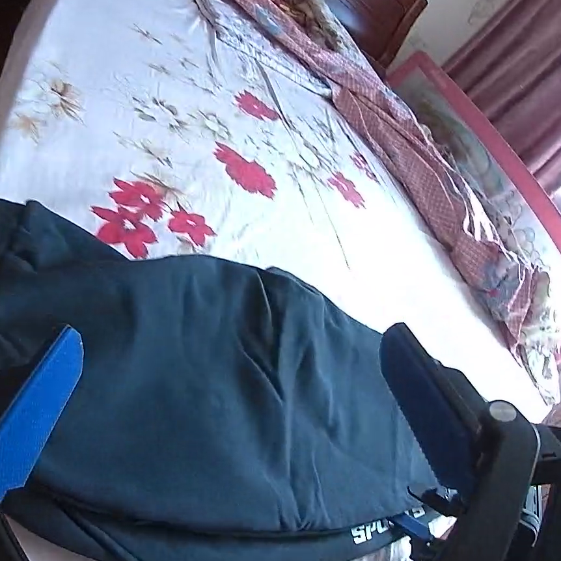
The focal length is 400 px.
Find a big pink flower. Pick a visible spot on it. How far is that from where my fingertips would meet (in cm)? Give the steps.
Where the fingertips would meet: pixel (228, 328), depth ~ 13.1 cm
Big pink flower: pixel (248, 174), depth ~ 49.4 cm
Forward = object depth - fingertip depth = 49.4 - 13.1 = 36.3 cm
Right of the fingertips ~ 2.5 cm
Down from the fingertips ~ -9.7 cm
Total distance = sqrt(forward**2 + right**2 + down**2) = sqrt(36.3**2 + 2.5**2 + (-9.7)**2) = 37.7 cm
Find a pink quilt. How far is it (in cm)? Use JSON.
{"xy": [502, 280], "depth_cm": 88.2}
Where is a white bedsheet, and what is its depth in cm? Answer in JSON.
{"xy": [122, 109], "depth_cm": 40.3}
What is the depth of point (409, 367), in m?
0.088
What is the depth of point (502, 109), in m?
2.018
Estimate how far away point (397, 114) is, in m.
1.184
